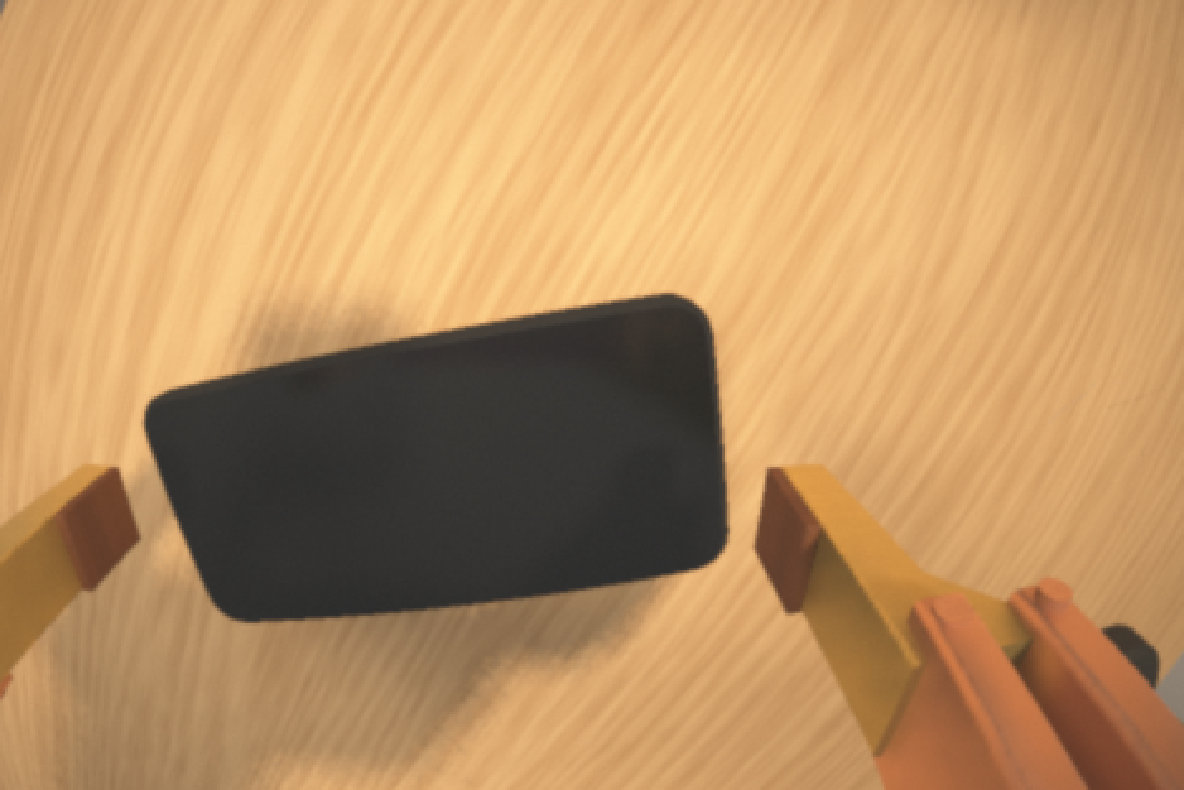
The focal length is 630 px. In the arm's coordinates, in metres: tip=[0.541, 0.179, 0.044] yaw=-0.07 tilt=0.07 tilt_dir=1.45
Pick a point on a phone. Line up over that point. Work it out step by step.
Phone: at (453, 465)
Going straight down, the gripper lands at: (456, 414)
Gap right in the image ≈ -0.001 m
Gap up in the image ≈ -0.011 m
Image right, in the arm's axes = (cos(yaw), sin(yaw)) = (cos(-0.07), sin(-0.07)) = (0.998, -0.070)
Image up, in the arm's axes = (-sin(yaw), cos(yaw)) = (0.070, 0.998)
Move = gap right * image right + gap up * image up = -0.001 * (0.998, -0.070) + (-0.011) * (0.070, 0.998) = (-0.002, -0.011) m
Target = tip + move = (0.541, 0.179) + (-0.002, -0.011) = (0.539, 0.168) m
Length of the move = sqrt((-0.002)^2 + (-0.011)^2) = 0.011 m
Lined up before moving (within 0.02 m)? 0.011 < 0.02, so yes
